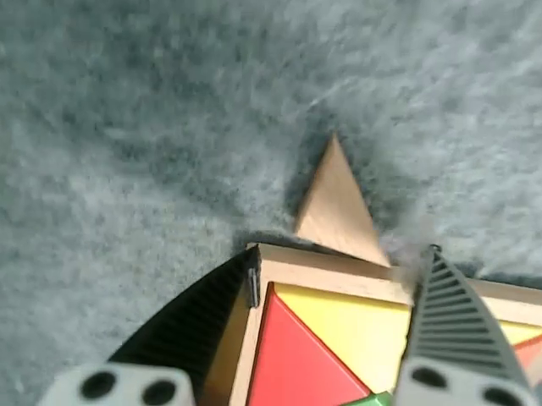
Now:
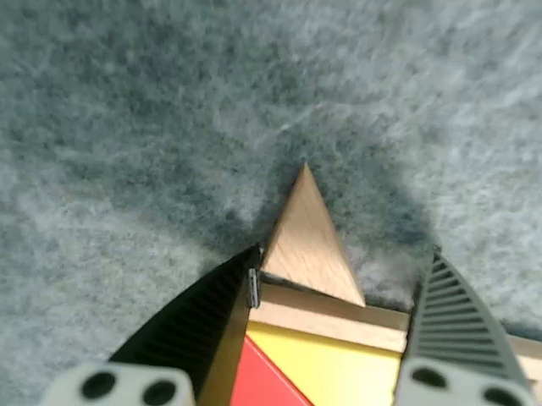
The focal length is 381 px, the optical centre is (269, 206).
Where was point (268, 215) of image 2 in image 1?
[299, 184]
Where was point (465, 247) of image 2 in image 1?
[483, 210]
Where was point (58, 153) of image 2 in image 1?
[106, 134]
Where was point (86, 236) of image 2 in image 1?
[131, 211]
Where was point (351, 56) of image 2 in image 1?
[374, 34]
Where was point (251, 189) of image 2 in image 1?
[284, 161]
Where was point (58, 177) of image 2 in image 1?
[106, 156]
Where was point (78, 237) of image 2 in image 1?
[123, 212]
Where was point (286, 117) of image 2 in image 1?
[316, 92]
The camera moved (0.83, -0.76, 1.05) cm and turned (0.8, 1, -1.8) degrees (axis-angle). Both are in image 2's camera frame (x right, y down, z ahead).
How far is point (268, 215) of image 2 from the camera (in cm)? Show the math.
In image 1: (299, 184)
Lens distortion: small
With the camera's turn undone = (299, 184) rotated by (-0.8, -1, 1.8) degrees = (293, 190)
Shift in x = 293 - 268 = 25 px
Pixels from centre = 293 - 269 = 24 px
Depth = (focal length × move right - pixels from centre × move ahead) / shift = (381 × 0.83 - 24 × 1.05) / 25 = (316.23 - 25.2) / 25 = 291.03 / 25 = 11.6 cm
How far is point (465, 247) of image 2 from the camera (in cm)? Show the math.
In image 1: (483, 210)
Lens distortion: small
With the camera's turn undone = (483, 210) rotated by (-0.8, -1, 1.8) degrees = (474, 222)
Shift in y = 222 - 247 = -25 px
Pixels from centre = 222 - 206 = 16 px
Depth = (focal length × move down - pixels from centre × move ahead) / shift = (381 × (-0.76) - 16 × 1.05) / (-25) = (-289.56 - 16.8) / (-25) = -306.36 / (-25) = 12.3 cm
